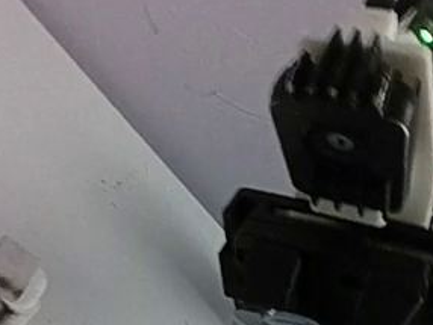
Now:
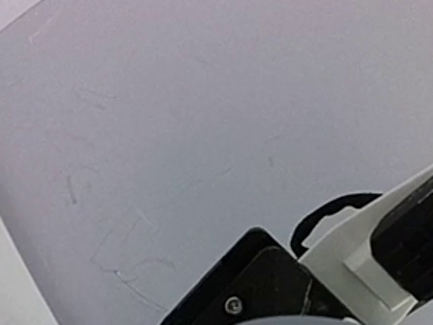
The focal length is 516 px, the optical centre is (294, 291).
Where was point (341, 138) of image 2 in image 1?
out of view
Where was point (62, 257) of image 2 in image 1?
[153, 91]
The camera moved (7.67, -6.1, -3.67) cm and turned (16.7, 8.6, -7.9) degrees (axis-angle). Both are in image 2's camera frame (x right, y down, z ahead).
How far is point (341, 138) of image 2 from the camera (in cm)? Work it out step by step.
Same point in image 1: out of view, so can't triangulate
Estimated depth ≈ 69.0 cm
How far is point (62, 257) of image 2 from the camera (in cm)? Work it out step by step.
Same point in image 1: (153, 91)
Lens distortion: too large to triangulate
Estimated depth ≈ 71.0 cm
